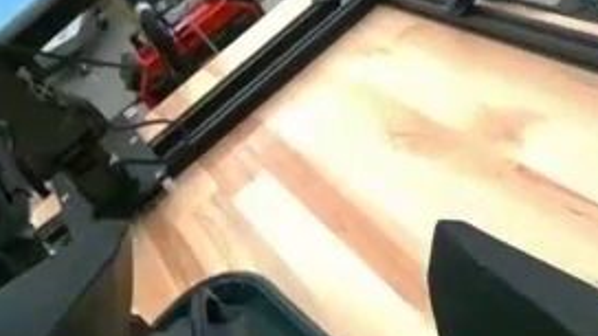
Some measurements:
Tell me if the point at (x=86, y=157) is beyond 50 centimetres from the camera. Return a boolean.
true
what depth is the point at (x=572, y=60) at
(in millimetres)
578 millimetres
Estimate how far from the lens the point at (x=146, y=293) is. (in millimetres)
643 millimetres
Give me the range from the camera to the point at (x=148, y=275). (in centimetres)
66.0 centimetres
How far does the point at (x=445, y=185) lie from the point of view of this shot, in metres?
0.552 metres
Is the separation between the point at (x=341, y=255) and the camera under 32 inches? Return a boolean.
true
